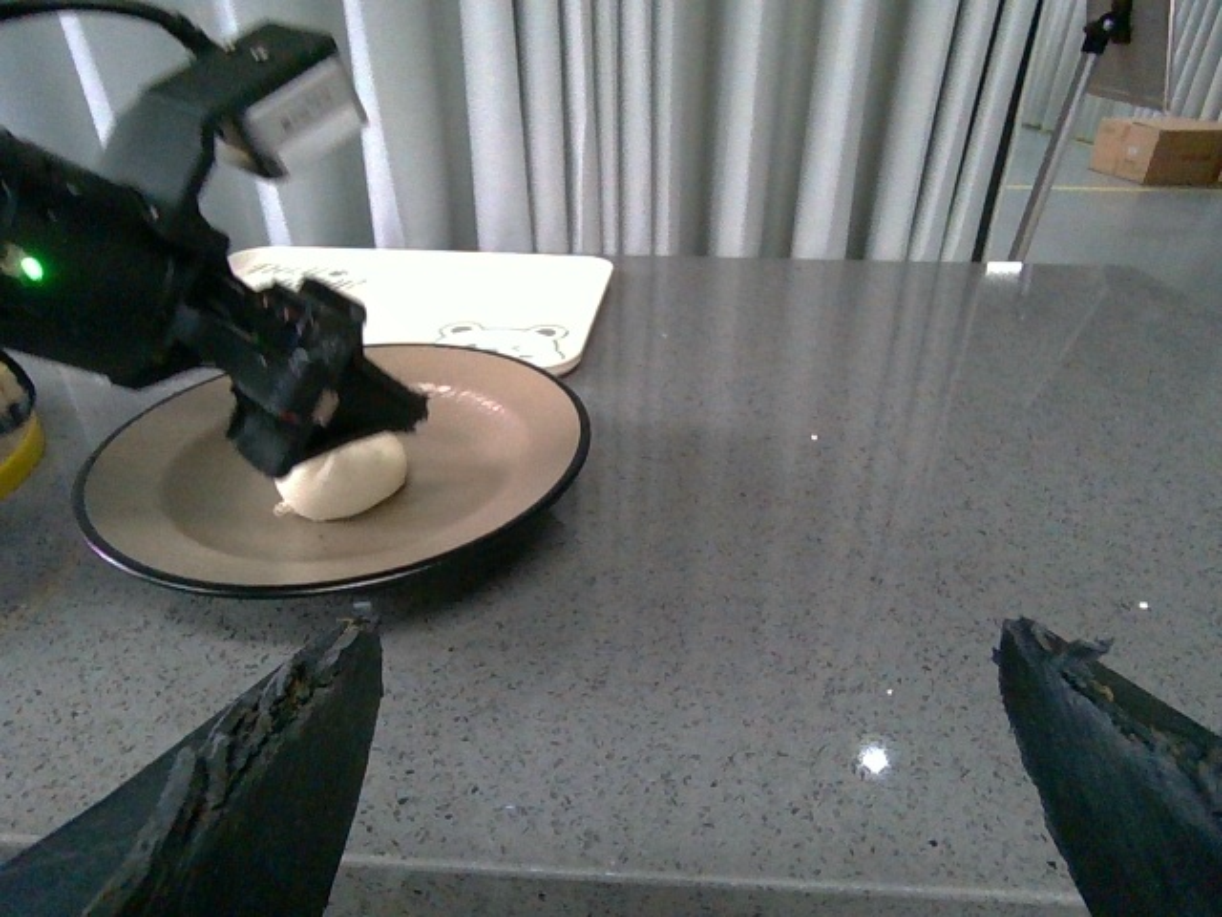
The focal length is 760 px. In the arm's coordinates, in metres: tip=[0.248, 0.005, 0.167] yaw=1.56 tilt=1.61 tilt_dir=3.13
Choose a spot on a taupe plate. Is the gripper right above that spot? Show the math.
Taupe plate: at (172, 507)
Where the gripper would land: below the picture
Error right in the picture: about -0.202 m
Error up in the picture: about 0.202 m
Picture right, in the arm's axes = (cos(yaw), sin(yaw)) = (cos(1.56), sin(1.56)) = (0.011, 1.000)
Picture up, in the arm's axes = (-sin(yaw), cos(yaw)) = (-1.000, 0.011)
Move = error right * picture right + error up * picture up = -0.202 * (0.011, 1.000) + 0.202 * (-1.000, 0.011) = (-0.204, -0.200) m
Goal = tip + move = (0.248, 0.005) + (-0.204, -0.200) = (0.044, -0.195) m
Distance to move = sqrt((-0.204)^2 + (-0.200)^2) = 0.286 m
Lined up (within 0.02 m)? 0.286 >= 0.02, so no
